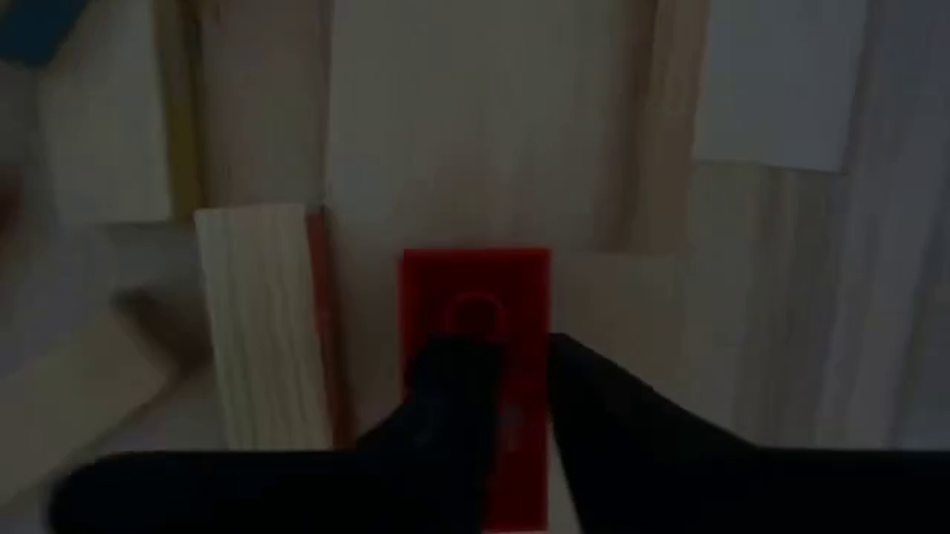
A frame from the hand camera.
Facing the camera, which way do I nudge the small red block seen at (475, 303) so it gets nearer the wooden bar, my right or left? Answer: right
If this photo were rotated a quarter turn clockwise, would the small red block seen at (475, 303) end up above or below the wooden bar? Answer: below
